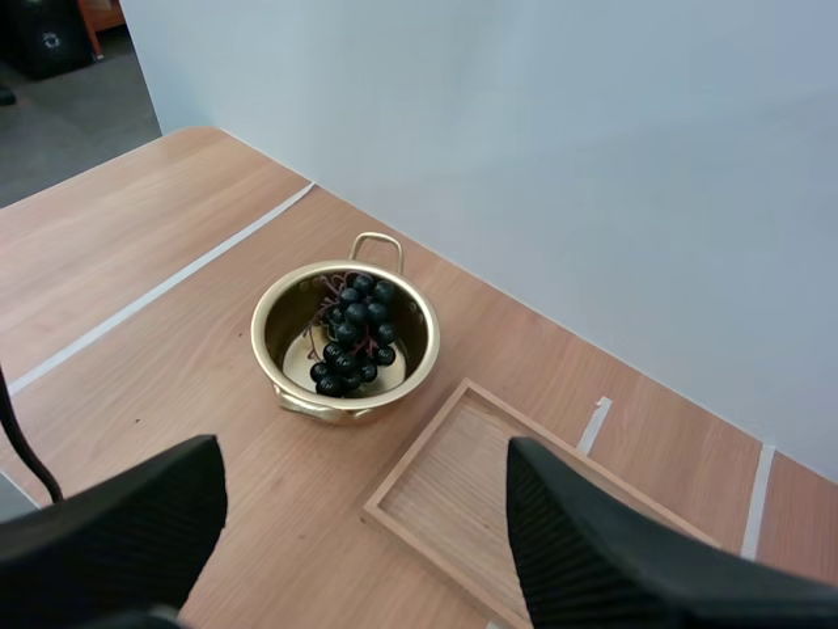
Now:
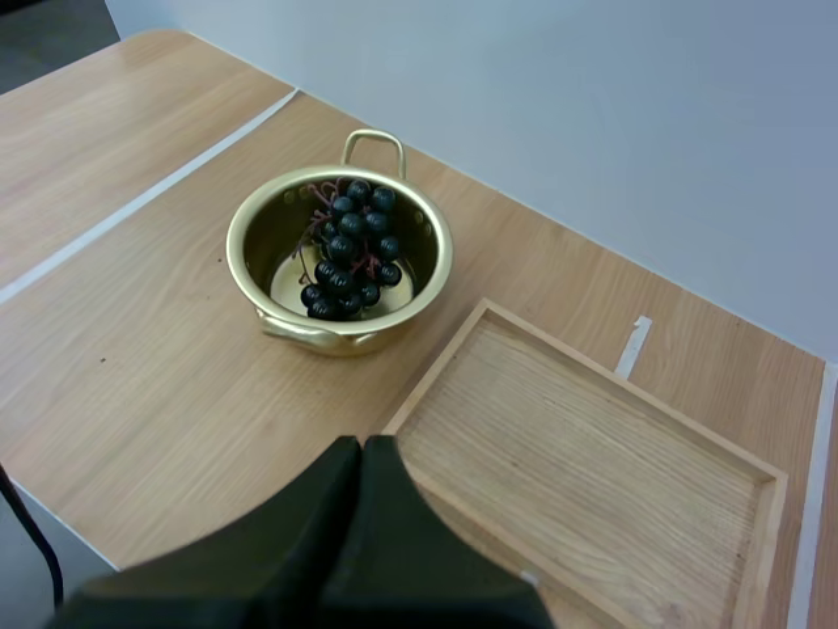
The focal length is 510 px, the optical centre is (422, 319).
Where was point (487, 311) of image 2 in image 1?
[468, 389]
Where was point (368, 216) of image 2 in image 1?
[370, 306]
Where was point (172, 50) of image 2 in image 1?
[207, 144]
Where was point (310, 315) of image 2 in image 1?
[318, 390]
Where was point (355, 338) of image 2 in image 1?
[355, 413]
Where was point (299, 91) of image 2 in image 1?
[314, 184]
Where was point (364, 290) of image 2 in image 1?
[364, 368]
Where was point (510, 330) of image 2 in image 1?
[487, 407]
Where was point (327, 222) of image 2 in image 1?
[335, 308]
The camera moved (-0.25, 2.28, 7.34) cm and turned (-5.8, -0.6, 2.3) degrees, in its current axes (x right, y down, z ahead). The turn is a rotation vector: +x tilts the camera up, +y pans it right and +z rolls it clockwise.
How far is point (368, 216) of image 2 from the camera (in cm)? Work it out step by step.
Same point in image 1: (370, 306)
Lens distortion: small
Without the rotation = (370, 306) rotated by (5.8, 0.6, -2.3) degrees = (373, 256)
Disparity in y = 256 - 216 = 40 px
Pixels from centre = 256 - 319 = -63 px
Depth = (focal length * move down - pixels from centre * move ahead) / disparity = (510 * 2.28 - (-63) * 7.34) / 40 = (1162.8 - (-462.42)) / 40 = 1625.22 / 40 = 40.6 cm
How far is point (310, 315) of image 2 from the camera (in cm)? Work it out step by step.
Same point in image 1: (318, 390)
Lens distortion: small
Without the rotation = (318, 390) rotated by (5.8, 0.6, -2.3) degrees = (326, 342)
Disparity in y = 342 - 315 = 27 px
Pixels from centre = 342 - 319 = 23 px
Depth = (focal length * move down - pixels from centre * move ahead) / disparity = (510 * 2.28 - 23 * 7.34) / 27 = (1162.8 - 168.82) / 27 = 993.98 / 27 = 36.8 cm
